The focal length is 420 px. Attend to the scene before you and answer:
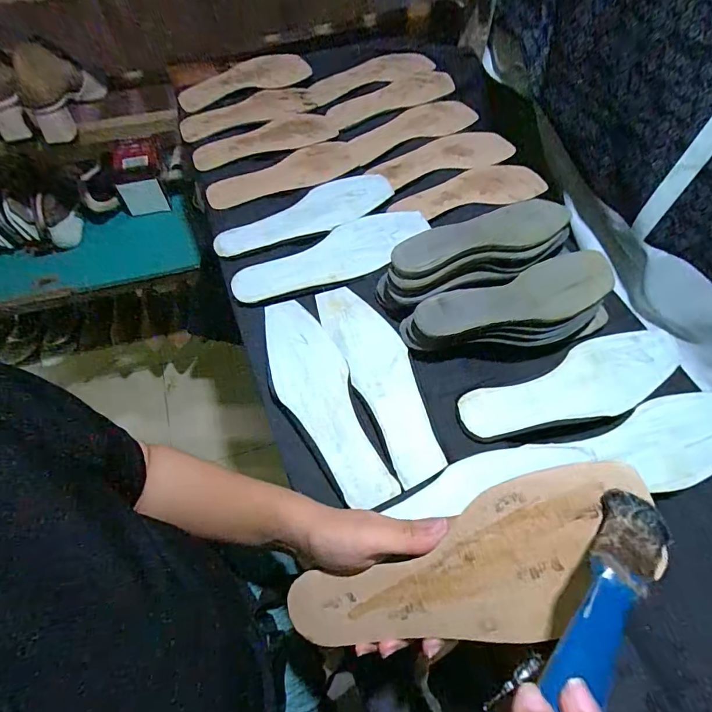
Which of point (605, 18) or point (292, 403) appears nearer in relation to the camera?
point (292, 403)

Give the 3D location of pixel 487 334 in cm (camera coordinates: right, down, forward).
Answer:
(14.8, -2.4, 47.6)

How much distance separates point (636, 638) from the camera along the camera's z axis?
1.231 feet

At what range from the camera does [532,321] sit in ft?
1.574

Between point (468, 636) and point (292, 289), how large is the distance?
16.36 inches

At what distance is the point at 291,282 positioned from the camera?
548mm

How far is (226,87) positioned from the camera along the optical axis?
81.3cm

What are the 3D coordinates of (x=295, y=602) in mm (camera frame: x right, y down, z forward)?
(-42, 172, 295)

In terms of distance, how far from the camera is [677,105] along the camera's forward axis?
0.560m

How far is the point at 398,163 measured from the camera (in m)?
0.673

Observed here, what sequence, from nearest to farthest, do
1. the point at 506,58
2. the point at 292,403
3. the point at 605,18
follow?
the point at 292,403
the point at 605,18
the point at 506,58

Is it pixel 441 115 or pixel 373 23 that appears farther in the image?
pixel 373 23

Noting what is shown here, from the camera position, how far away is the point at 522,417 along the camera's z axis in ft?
1.526

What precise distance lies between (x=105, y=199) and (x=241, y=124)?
1.610 feet

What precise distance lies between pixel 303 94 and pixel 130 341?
0.906 m

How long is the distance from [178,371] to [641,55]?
1.429 metres

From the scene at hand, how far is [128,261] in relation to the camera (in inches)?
40.57

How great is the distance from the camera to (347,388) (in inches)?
18.38

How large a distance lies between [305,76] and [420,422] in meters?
0.713

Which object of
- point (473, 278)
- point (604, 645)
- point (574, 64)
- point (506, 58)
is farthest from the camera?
point (506, 58)

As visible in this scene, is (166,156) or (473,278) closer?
(473,278)

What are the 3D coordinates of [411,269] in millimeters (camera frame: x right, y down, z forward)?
(63, -98, 479)

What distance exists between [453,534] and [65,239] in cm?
109.5
